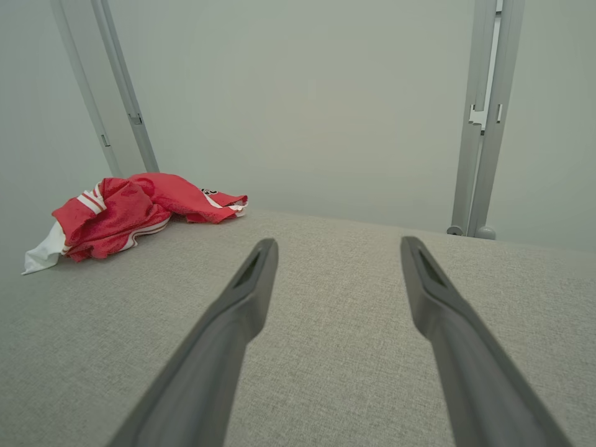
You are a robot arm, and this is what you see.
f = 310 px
Camera-to-point at (327, 349) range in mm? Spell it out.
two hundred fifty-five millimetres

is the camera less than 390 millimetres away from the point at (397, 188)
Answer yes or no.
no

How long would a straight line from the point at (420, 307) to the point at (4, 158) be in mm? Spell it out.
one thousand thirty millimetres

Quick one: depth of the point at (4, 158) in mm? Spell it out.
seven hundred seventy-two millimetres

Estimate depth: the point at (178, 63). [mm] Spell it out.
eight hundred sixty-seven millimetres

how far away is the point at (105, 386) from the camera in this shot
[mm] Spell it out.
two hundred sixty-three millimetres

